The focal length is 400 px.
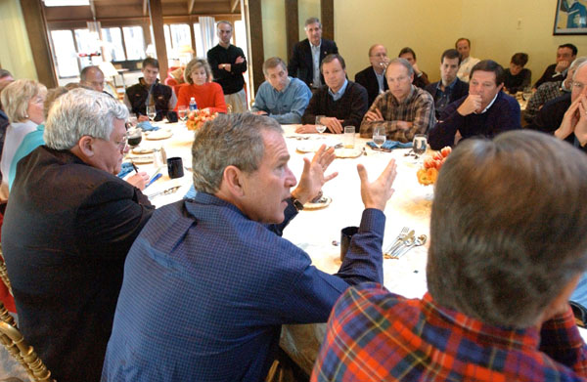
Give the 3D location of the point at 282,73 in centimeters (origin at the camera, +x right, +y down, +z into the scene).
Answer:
(-11, -117, 397)

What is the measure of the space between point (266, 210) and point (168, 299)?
38cm

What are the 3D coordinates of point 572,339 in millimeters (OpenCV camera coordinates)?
(485, 258, 690)

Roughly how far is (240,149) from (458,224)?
0.65 meters

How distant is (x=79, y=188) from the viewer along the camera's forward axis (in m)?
1.23

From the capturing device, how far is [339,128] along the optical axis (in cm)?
310

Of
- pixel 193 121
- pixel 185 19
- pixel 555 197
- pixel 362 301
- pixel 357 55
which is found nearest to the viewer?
pixel 555 197

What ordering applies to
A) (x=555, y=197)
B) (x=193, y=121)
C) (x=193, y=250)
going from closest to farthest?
(x=555, y=197) < (x=193, y=250) < (x=193, y=121)

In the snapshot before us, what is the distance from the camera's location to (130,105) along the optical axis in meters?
4.48

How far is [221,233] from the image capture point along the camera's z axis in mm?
883

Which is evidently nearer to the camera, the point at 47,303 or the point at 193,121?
the point at 47,303

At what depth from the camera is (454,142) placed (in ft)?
8.71

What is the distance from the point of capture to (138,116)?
4223 mm

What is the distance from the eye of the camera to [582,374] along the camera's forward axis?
2.21 feet

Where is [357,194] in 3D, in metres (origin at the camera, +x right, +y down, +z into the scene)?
(0.30, 0.02, 1.85)

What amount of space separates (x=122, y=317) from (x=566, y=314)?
910mm

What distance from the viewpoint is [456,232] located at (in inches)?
22.0

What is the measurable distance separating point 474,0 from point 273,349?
21.8 ft

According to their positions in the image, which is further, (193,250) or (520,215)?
(193,250)

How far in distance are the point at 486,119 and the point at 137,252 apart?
2.43 meters

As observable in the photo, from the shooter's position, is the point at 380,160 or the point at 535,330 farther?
the point at 380,160

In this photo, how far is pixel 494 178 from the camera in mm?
534

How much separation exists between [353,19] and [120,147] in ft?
17.1
